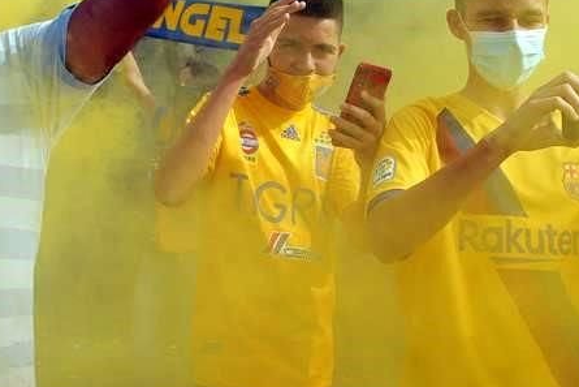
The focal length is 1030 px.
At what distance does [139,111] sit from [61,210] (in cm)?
62

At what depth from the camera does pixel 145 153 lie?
15.7ft

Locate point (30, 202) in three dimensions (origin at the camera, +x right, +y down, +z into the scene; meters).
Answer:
(-0.49, 0.02, 1.96)

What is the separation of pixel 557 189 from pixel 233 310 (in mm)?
852

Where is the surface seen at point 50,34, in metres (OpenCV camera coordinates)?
(-0.45, -0.30, 1.94)

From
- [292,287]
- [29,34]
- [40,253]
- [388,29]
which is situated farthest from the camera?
[40,253]

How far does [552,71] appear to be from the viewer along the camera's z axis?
11.2 ft

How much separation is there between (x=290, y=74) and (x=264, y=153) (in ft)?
0.77

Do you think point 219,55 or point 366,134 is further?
point 219,55

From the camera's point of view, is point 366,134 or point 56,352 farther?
point 56,352

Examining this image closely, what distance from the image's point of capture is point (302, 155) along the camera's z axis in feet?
8.91

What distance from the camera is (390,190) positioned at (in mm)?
2084

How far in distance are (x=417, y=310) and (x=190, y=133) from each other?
716mm

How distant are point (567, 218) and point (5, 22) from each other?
116 inches

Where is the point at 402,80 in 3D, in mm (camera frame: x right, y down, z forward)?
(428, -428, 3877)

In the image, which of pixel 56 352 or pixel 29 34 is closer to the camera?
pixel 29 34

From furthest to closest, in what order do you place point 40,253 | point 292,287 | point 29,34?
point 40,253 → point 292,287 → point 29,34

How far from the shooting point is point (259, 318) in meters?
2.54

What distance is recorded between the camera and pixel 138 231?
15.5 ft

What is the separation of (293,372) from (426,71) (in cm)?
165

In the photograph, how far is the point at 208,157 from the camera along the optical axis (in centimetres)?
252

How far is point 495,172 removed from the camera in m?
2.13

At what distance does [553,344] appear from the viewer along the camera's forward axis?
6.85ft
